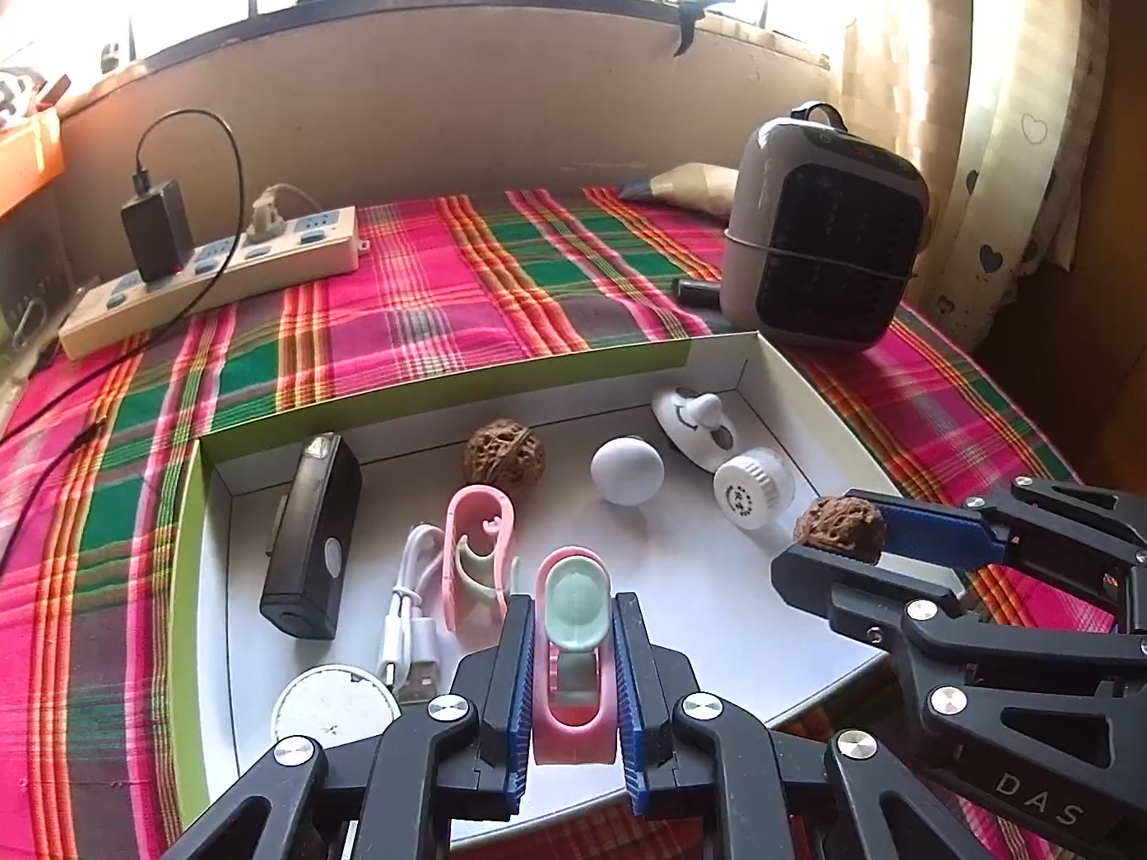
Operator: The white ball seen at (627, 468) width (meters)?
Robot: Approximately 0.026 m
